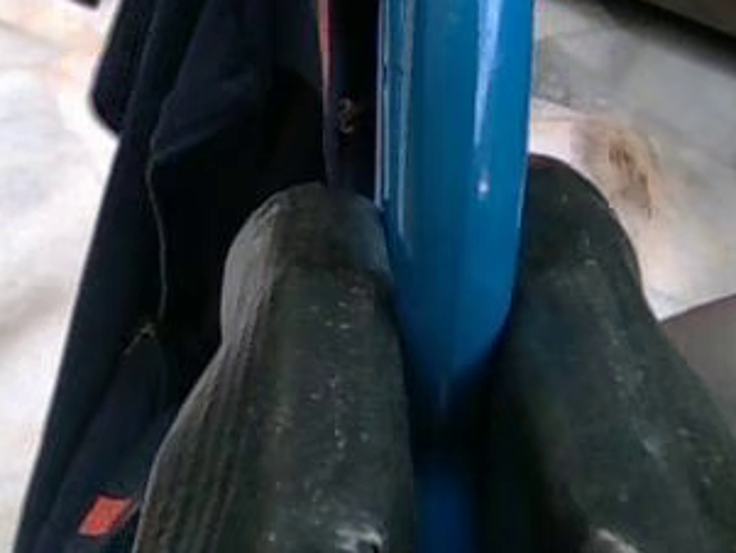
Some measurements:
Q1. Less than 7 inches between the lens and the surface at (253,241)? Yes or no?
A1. yes

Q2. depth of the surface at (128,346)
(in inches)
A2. 10.9

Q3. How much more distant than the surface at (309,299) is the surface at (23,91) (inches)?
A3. 40.6

